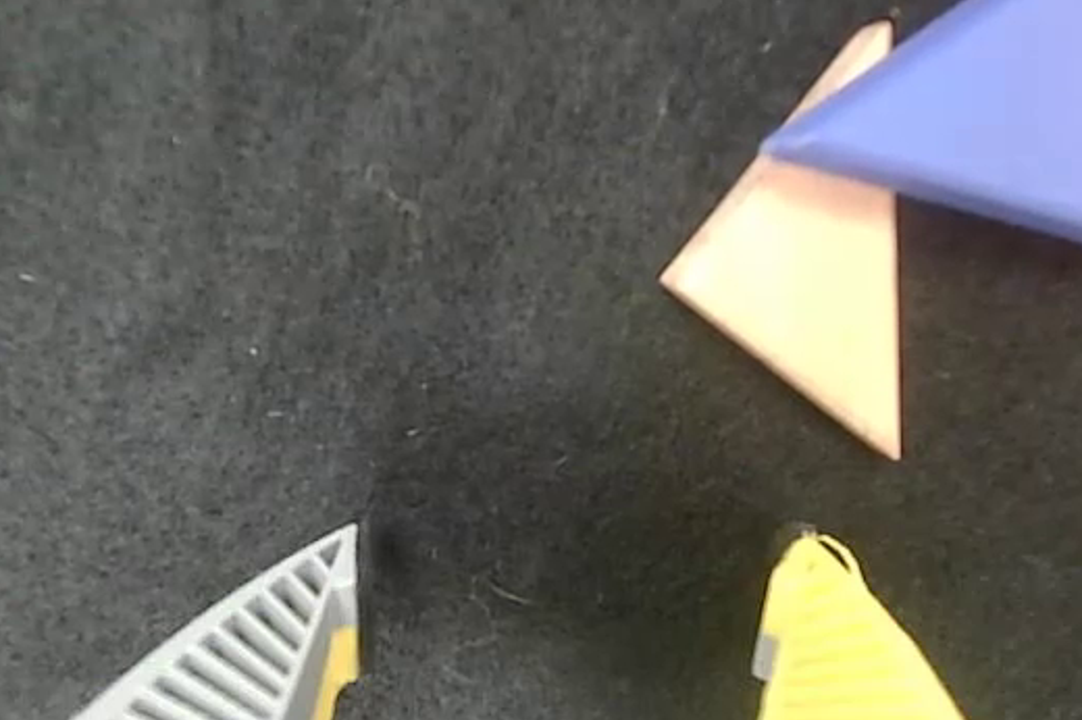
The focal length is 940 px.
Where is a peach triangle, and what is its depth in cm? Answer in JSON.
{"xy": [816, 277], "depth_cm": 11.2}
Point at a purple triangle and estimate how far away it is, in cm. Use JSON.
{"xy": [983, 103], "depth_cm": 10.0}
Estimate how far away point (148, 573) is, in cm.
13.2
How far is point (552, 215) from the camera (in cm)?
11.6
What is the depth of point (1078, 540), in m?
0.126
